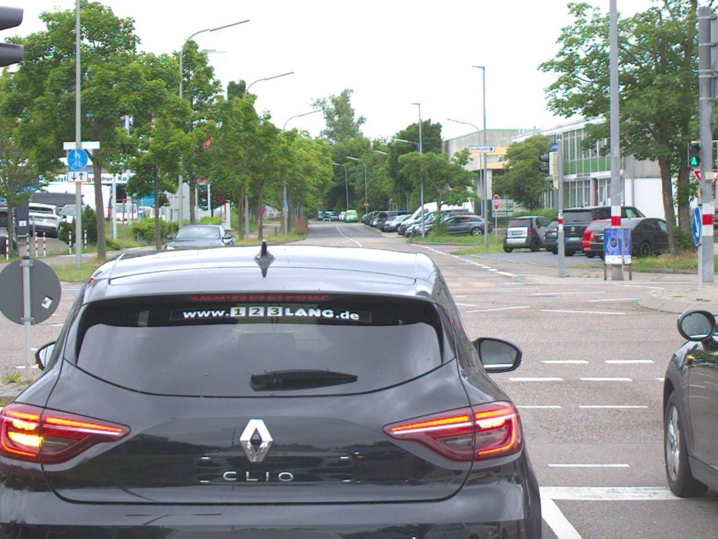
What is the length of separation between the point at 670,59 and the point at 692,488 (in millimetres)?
47070

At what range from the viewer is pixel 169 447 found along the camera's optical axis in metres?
5.40

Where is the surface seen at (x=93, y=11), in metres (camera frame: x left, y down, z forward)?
(7.95, -7.67, 56.91)

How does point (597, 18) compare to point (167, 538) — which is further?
point (597, 18)

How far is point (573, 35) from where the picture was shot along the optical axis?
56948 mm

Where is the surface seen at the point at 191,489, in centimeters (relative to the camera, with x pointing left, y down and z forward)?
(47, 61, 531)

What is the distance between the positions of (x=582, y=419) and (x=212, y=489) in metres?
9.87

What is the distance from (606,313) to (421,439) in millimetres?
23314

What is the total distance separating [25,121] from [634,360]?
48197mm

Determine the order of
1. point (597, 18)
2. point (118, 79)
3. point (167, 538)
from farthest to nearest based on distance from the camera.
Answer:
point (597, 18)
point (118, 79)
point (167, 538)

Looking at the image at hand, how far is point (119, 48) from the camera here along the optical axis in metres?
56.8

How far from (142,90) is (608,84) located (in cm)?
1397

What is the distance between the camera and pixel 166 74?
55.9 m

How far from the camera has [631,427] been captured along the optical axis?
14.6m

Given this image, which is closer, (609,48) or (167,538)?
(167,538)

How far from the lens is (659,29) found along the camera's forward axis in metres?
56.5

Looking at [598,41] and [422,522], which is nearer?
[422,522]

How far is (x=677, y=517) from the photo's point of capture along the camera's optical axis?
10.1m

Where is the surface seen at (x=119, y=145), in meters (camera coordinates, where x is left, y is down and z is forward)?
(7.45, -3.84, 59.09)

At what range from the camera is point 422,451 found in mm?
5381

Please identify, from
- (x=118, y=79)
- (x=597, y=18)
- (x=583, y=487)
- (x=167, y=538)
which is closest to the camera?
(x=167, y=538)

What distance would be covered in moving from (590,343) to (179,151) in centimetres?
4565

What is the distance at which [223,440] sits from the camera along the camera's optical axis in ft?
17.6
